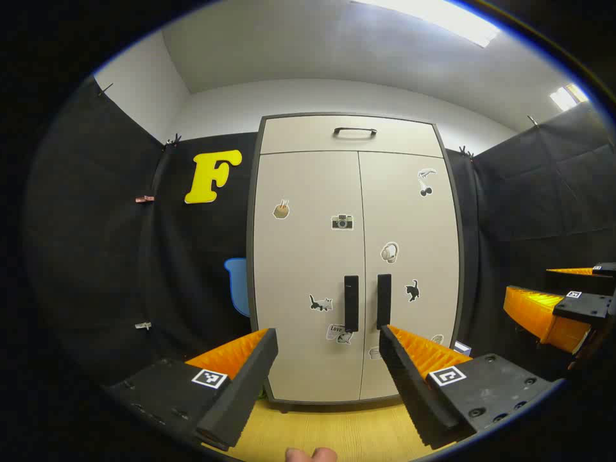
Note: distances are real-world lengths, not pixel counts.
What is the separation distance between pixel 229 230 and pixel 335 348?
0.692 metres

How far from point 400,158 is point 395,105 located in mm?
1126

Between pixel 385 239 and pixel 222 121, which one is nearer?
pixel 385 239

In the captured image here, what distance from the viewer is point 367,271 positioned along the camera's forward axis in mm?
430

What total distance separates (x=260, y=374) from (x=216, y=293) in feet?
2.789

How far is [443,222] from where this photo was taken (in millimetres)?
429

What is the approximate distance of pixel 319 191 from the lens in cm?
46.2

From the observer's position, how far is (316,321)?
42.2cm

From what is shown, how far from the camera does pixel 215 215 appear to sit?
0.873m

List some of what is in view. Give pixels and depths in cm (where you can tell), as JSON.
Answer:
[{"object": "beige double-door shoe cabinet", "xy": [358, 269], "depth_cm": 43.2}, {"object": "light wooden floor", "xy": [332, 429]}, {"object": "black handle", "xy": [355, 129], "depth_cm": 48.6}]

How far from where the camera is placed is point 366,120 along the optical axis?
49.0cm

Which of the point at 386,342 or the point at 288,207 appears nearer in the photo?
the point at 386,342

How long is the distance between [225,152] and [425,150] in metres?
0.891

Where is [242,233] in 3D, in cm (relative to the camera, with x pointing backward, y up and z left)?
(-86.1, -1.0, 28.3)

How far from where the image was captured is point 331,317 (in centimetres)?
42.1

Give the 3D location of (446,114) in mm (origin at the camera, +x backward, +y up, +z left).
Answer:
(-1089, 1062, -1063)

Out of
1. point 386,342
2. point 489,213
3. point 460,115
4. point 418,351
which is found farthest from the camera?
point 460,115

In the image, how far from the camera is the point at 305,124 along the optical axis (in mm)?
499
